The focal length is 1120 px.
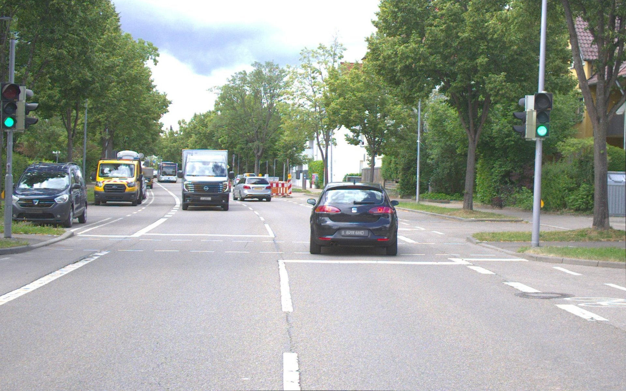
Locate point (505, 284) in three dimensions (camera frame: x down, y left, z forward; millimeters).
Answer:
(1383, -2910, 16673)

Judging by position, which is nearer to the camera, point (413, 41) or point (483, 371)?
point (483, 371)

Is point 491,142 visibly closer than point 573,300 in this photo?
No

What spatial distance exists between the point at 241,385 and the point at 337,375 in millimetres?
876

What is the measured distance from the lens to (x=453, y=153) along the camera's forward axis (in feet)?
198

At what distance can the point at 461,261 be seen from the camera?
21.0 metres

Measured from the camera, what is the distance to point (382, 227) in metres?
20.9

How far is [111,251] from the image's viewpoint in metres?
21.9

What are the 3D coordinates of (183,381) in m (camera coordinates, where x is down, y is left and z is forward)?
(1.42, 0.96, 8.40)

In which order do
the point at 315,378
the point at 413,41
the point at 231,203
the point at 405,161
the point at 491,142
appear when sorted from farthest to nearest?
the point at 405,161, the point at 491,142, the point at 231,203, the point at 413,41, the point at 315,378

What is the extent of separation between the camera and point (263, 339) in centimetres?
1062

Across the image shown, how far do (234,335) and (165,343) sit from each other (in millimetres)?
888

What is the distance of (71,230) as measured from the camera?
1073 inches

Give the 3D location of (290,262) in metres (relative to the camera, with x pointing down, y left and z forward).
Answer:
(1.27, 0.37, 19.98)

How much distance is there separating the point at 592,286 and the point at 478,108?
28301 mm

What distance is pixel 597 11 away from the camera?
28.8 m

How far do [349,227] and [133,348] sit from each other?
1137 cm

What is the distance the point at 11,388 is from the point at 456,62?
3590 centimetres

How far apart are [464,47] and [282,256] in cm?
2218

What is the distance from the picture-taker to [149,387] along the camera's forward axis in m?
8.08

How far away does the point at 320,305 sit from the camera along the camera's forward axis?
1340 cm

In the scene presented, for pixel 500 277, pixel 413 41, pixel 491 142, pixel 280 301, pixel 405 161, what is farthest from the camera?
pixel 405 161

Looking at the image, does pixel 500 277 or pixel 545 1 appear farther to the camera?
pixel 545 1
